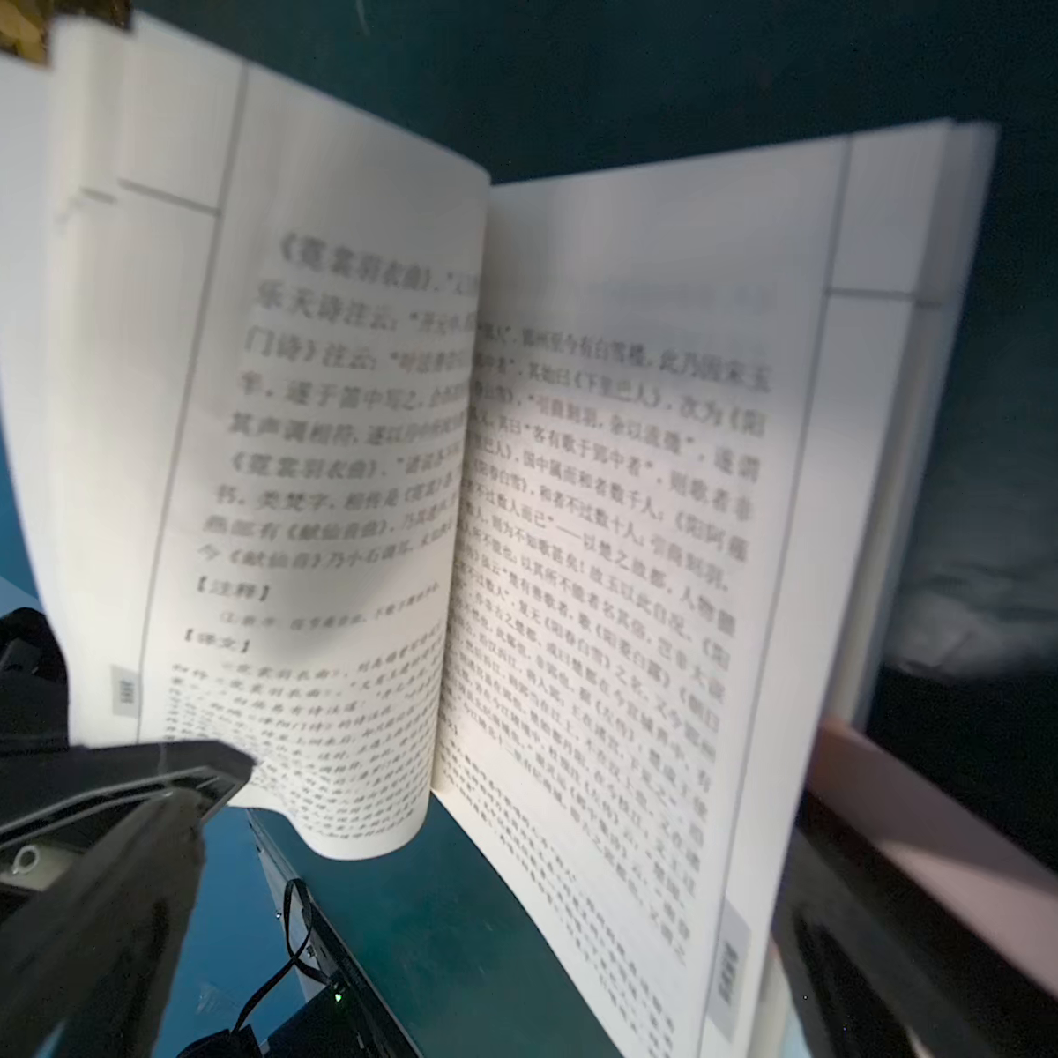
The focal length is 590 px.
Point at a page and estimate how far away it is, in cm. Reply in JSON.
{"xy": [694, 321], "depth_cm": 9.1}
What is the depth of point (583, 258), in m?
0.105
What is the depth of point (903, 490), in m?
0.077
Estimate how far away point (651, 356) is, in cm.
9.8
